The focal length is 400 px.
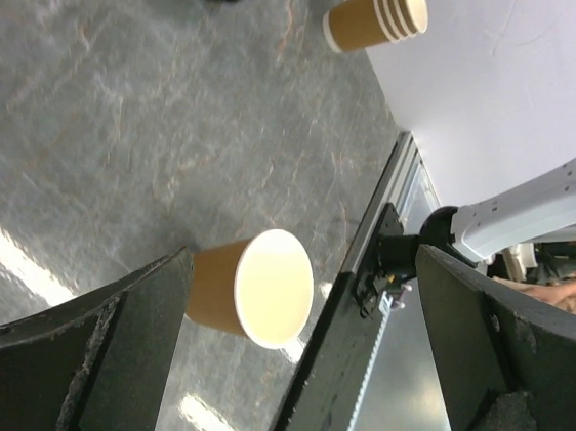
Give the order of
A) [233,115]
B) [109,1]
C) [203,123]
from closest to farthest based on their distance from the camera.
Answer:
[109,1]
[203,123]
[233,115]

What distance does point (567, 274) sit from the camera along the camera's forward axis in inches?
57.33

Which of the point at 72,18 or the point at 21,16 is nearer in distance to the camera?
the point at 21,16

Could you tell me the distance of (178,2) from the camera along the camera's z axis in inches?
14.79

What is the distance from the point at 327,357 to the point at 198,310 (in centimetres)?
24.2

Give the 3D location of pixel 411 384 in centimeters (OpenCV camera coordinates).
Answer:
(21.5, 29.4, 69.1)

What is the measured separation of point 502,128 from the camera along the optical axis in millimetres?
725

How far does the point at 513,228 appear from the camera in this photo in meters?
0.459

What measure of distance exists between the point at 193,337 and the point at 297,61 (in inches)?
14.22

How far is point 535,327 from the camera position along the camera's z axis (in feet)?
0.242

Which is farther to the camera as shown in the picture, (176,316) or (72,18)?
(72,18)

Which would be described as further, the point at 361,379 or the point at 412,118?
the point at 412,118

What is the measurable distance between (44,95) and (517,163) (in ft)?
2.570

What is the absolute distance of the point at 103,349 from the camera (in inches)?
3.48

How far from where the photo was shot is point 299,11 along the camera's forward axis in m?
0.536

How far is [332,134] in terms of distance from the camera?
0.570 m

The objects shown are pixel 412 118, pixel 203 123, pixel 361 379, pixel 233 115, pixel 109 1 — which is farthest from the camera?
pixel 412 118

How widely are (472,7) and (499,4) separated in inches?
1.52

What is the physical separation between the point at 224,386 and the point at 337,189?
0.302m

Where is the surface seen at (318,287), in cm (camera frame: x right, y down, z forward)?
(3.8, 9.0, 50.5)

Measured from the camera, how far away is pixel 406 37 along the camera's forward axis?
21.37 inches

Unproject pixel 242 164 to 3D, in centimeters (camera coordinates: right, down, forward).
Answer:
(-4.7, -5.4, 42.2)

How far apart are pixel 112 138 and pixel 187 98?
0.287 ft
